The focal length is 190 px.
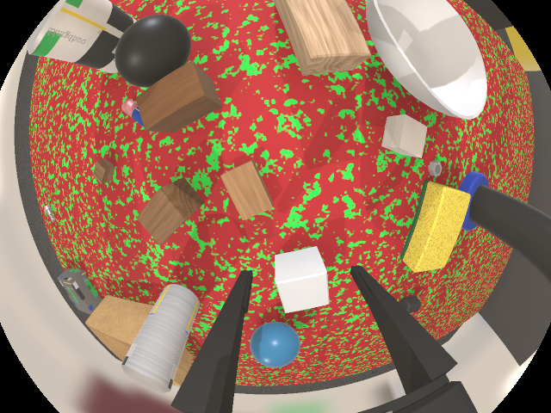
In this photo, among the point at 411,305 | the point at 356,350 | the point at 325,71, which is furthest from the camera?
the point at 356,350

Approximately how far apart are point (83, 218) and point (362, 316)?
0.455 metres

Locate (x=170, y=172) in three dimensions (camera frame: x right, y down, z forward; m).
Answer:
(-0.101, -0.033, 0.158)

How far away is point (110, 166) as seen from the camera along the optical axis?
145 mm

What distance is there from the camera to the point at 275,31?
116mm

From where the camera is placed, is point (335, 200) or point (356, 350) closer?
point (335, 200)

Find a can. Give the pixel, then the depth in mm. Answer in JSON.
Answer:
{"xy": [162, 339], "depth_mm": 124}

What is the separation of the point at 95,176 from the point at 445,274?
21.19 inches

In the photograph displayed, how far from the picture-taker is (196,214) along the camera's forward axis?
173mm

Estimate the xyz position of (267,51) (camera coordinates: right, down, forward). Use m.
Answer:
(-0.007, -0.137, 0.124)

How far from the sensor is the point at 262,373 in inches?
11.93

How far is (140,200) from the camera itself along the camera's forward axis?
16.6 centimetres

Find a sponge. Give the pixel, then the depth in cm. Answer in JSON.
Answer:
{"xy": [435, 226], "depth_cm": 14.5}

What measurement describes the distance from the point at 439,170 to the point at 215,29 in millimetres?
279

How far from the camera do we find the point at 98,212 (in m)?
0.169

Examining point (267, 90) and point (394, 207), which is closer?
point (267, 90)

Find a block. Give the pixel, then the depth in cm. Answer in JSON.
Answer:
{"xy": [301, 280], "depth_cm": 14.6}

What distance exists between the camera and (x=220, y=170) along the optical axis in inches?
6.27

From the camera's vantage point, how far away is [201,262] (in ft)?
0.628

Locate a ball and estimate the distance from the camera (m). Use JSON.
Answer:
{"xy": [275, 344], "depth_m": 0.175}

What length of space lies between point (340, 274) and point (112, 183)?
29.2 cm
